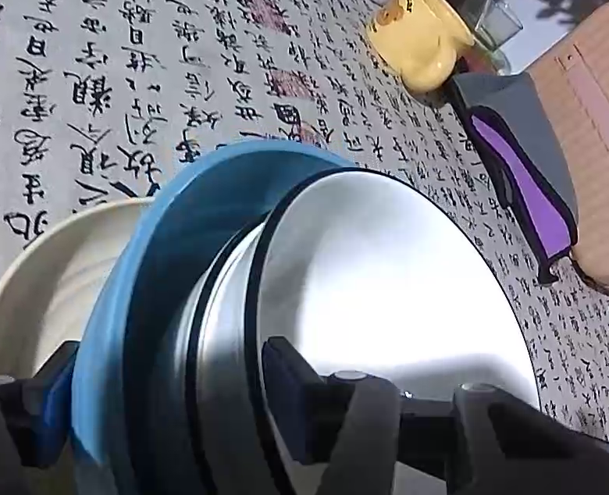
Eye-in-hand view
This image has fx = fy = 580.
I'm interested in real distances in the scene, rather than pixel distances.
Please compute the straight-line distance between the spot at [432, 95] and the spot at [200, 138]. Tell me briefly. It comes to 384 millimetres.
Please compute the straight-line distance between the spot at [220, 442] and the spot at [583, 370]. Tell me briefly. It comes to 551 millimetres.
Please compute the straight-line distance between the spot at [318, 8] and the spot at [200, 486]. Tell me briefly. It comes to 533 millimetres.
720 millimetres: is the spot at [200, 138] farther than that from the camera? Answer yes or no. no
